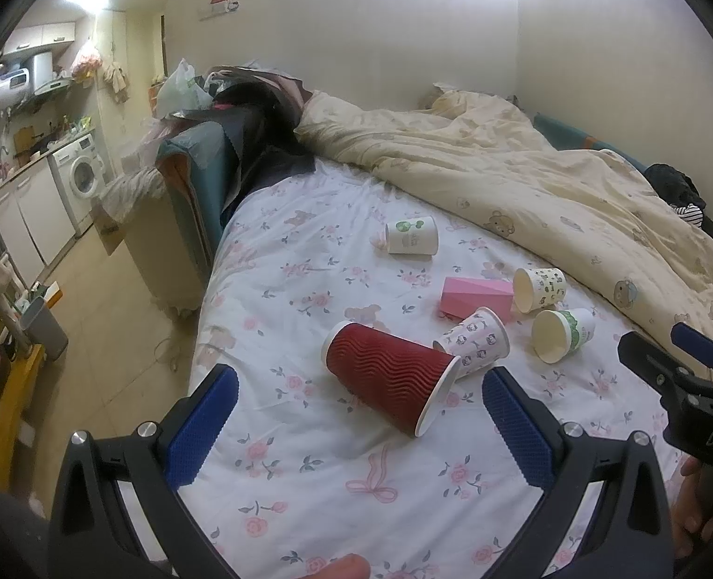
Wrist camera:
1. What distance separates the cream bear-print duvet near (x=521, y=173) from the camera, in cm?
Maybe 67.1cm.
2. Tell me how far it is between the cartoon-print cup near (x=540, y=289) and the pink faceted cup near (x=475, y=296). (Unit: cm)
roughly 10.6cm
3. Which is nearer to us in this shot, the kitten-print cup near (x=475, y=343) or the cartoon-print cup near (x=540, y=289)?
The kitten-print cup is closer to the camera.
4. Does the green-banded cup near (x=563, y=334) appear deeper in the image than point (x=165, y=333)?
no
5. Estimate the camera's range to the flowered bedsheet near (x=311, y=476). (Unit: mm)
Depth: 222mm.
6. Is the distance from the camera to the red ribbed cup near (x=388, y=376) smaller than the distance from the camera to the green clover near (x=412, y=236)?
yes
